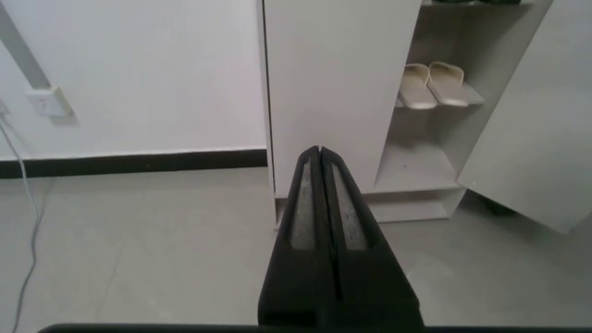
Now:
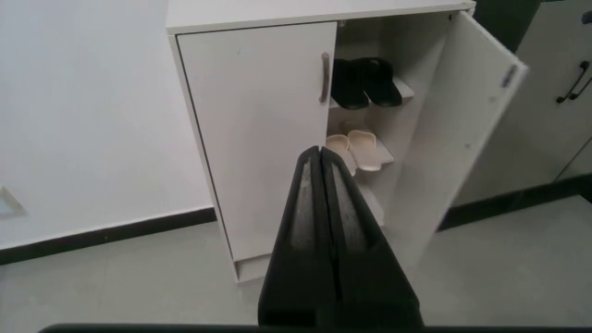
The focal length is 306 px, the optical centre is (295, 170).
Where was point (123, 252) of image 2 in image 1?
[163, 183]
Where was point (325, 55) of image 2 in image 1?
out of view
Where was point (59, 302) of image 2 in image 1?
[95, 218]
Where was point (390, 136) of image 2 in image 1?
[485, 71]
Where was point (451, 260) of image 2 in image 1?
[539, 249]
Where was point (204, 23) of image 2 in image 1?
out of view
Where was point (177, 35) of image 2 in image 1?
out of view
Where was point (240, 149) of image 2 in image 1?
[308, 25]
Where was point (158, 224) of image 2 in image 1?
[202, 159]
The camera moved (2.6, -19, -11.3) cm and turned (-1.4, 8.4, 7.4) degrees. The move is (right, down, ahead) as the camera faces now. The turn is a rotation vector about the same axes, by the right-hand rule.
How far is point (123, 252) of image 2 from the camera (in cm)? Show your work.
Match in image 1: (163, 183)
Lens distortion: small
With the camera's turn undone = (163, 183) rotated by (1.4, -8.4, -7.4) degrees = (109, 197)
Shift in y = 197 − 252 = -55 px
Pixels from centre = 197 − 170 = 27 px
Depth = (focal length × move down − pixels from centre × move ahead) / shift = (306 × (-19) − 27 × (-11.3)) / (-55) = (-5814 − (-305.1)) / (-55) = -5508.9 / (-55) = 100.2 cm
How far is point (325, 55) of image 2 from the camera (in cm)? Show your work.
Match in image 1: out of view, so can't triangulate
Depth by eye ≈ 48.9 cm
